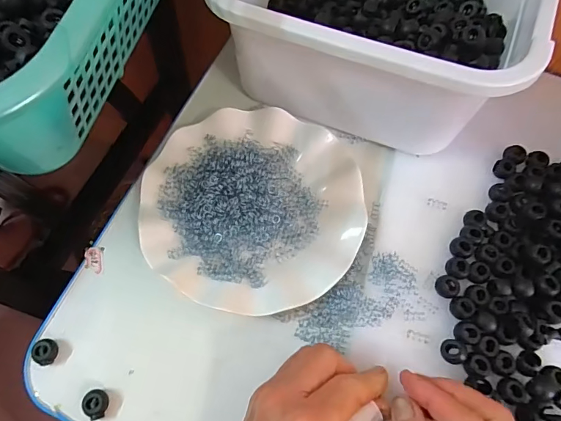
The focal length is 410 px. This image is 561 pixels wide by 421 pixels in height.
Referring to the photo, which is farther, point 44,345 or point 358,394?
point 44,345

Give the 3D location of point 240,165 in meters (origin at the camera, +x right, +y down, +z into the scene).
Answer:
(-0.034, -0.039, 0.349)

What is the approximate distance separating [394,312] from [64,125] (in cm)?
26.4

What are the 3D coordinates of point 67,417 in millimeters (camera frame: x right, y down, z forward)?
(-152, 148, 284)

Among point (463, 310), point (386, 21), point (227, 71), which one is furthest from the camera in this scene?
point (227, 71)

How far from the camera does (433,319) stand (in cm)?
32.3

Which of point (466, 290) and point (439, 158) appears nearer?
point (466, 290)

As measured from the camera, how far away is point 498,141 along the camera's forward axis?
0.40 metres

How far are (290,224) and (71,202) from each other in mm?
294

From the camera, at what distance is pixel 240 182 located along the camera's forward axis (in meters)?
0.34

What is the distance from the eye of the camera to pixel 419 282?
334mm

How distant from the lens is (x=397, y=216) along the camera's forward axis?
1.194 feet

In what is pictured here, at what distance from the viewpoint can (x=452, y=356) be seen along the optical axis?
0.31 meters

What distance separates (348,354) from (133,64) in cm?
42.6

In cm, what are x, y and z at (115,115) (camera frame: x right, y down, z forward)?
(-21.1, -12.2, 51.1)

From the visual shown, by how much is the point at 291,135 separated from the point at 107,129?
264mm

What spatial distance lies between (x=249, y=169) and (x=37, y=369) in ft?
0.74

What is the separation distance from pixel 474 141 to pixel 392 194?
98 millimetres

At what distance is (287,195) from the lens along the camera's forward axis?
352 millimetres

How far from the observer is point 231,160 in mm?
350

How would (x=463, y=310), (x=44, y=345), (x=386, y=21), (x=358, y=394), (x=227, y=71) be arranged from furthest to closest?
(x=227, y=71) > (x=386, y=21) > (x=463, y=310) > (x=44, y=345) > (x=358, y=394)

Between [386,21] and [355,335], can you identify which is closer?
[355,335]

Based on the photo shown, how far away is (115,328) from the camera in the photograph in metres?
0.31
